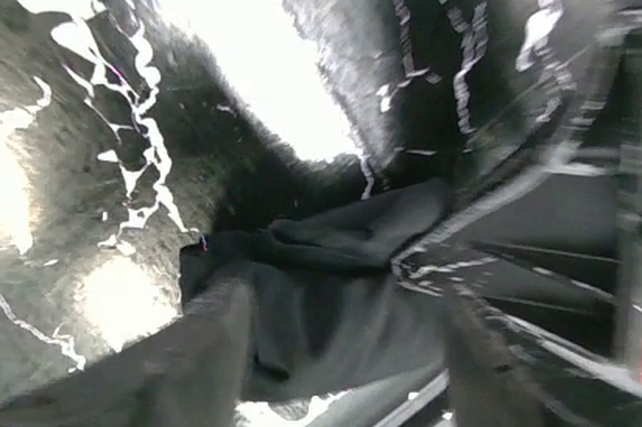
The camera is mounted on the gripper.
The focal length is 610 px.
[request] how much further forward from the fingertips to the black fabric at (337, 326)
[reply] 1.2cm
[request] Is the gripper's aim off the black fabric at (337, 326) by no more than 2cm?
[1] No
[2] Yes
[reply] [1] No
